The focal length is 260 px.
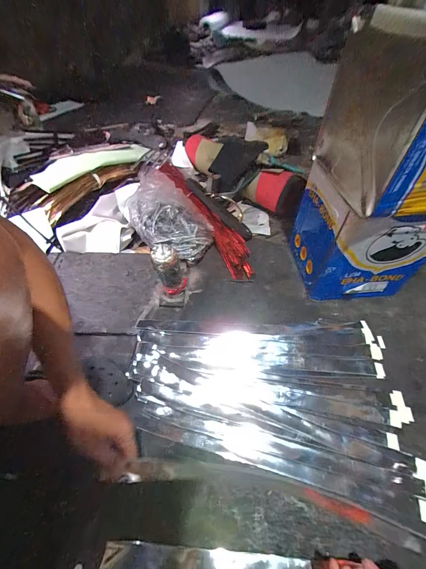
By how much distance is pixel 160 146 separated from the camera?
115.2cm

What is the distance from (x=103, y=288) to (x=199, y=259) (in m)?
0.254

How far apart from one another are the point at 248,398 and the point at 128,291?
0.376 m

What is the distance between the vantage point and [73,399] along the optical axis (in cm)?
34.6

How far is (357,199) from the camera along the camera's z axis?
463 millimetres

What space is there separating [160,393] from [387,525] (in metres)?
0.424

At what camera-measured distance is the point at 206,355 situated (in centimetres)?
56.1

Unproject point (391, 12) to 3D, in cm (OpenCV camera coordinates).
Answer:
(25.5, -38.8, 37.2)

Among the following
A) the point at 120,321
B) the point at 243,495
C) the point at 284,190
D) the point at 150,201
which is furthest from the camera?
the point at 284,190

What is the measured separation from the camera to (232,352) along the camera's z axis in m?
0.569

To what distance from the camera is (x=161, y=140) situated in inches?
48.61

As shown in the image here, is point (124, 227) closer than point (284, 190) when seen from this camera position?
Yes

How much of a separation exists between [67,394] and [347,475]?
0.473 meters

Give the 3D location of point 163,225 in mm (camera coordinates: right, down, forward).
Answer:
(-137, -161, 717)

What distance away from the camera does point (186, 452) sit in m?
0.475

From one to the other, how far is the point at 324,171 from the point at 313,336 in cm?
36.9

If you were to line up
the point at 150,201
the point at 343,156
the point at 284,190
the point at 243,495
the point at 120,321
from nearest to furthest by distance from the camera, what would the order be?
the point at 243,495 < the point at 343,156 < the point at 120,321 < the point at 150,201 < the point at 284,190

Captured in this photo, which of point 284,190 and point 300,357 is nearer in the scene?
point 300,357

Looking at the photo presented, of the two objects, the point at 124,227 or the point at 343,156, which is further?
the point at 124,227

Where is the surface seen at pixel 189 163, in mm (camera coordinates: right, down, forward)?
(-91, -461, 996)

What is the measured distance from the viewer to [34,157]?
89.1 centimetres

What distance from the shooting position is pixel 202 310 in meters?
0.636

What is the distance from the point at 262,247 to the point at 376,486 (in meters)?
0.571
